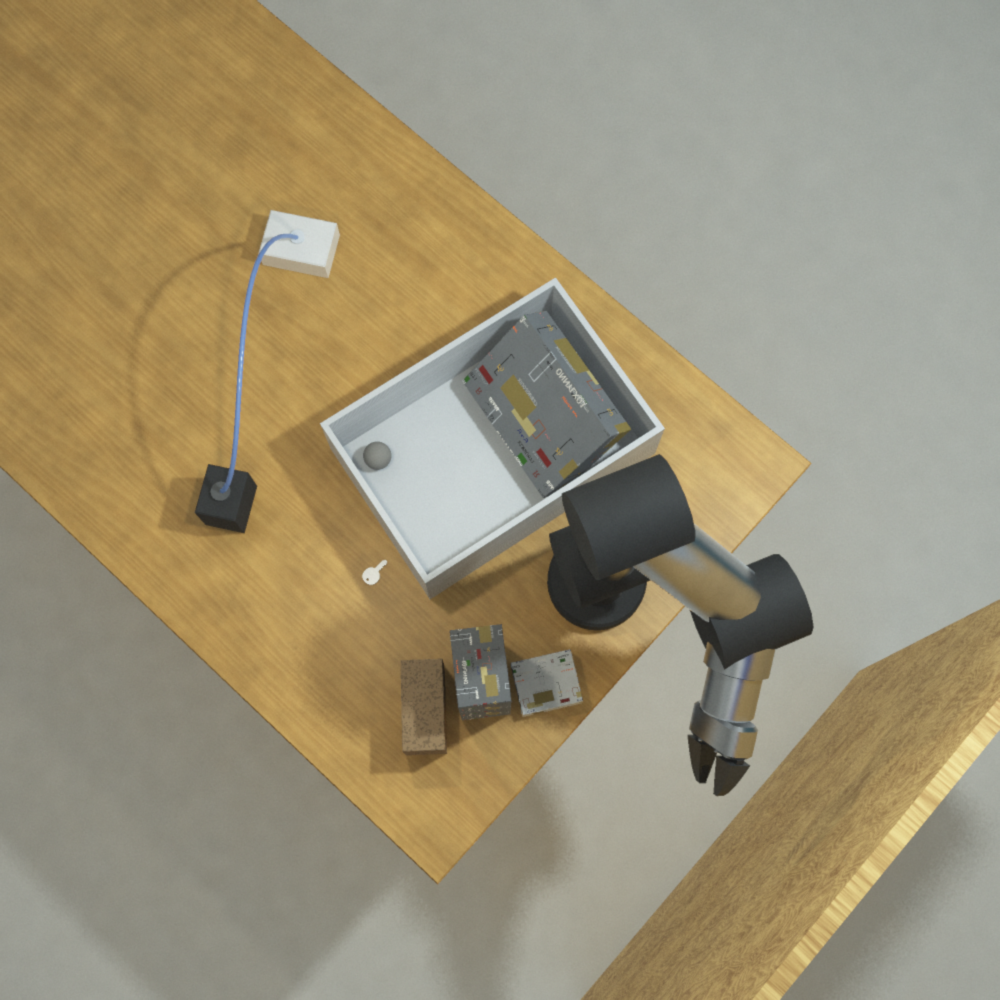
Seen from the camera, of pixel (76, 873) and the key located at (373, 573) the further one is pixel (76, 873).
The distance from the camera to the box located at (545, 403) is 188cm.
The segment joining the box located at (545, 403) and the key located at (373, 573) has a length of 34cm.
